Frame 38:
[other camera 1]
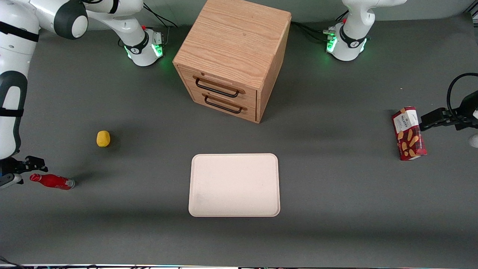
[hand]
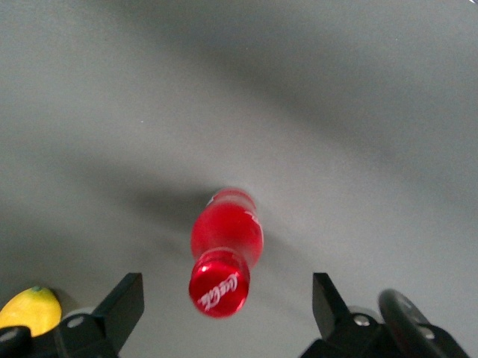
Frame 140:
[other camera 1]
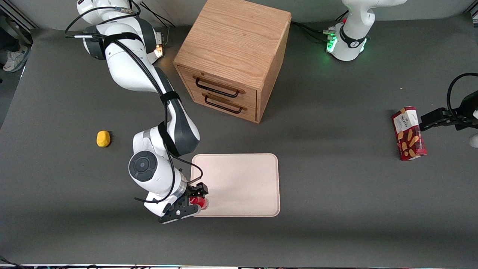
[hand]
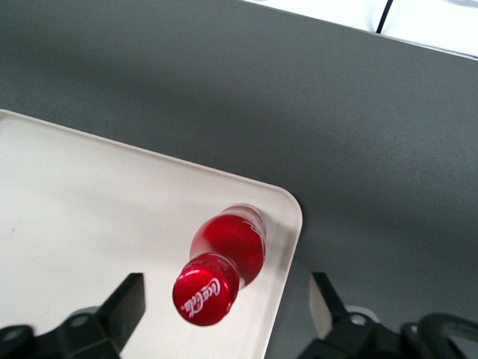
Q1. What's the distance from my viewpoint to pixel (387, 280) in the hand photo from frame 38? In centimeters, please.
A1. 32.3 cm from the camera.

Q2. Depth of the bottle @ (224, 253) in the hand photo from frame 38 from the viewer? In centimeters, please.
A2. I'd say 12.9 cm.

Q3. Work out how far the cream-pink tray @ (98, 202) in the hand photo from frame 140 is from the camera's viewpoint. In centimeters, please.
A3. 31.6 cm.

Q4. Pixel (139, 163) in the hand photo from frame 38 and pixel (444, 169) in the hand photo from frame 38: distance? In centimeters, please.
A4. Best guess: 33.1 cm.

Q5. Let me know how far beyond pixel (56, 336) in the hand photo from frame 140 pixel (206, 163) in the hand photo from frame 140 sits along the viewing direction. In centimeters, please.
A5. Pixel (206, 163) in the hand photo from frame 140 is 21.7 cm farther back.

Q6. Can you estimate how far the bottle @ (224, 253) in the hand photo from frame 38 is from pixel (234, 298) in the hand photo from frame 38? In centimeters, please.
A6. Around 2.0 cm.

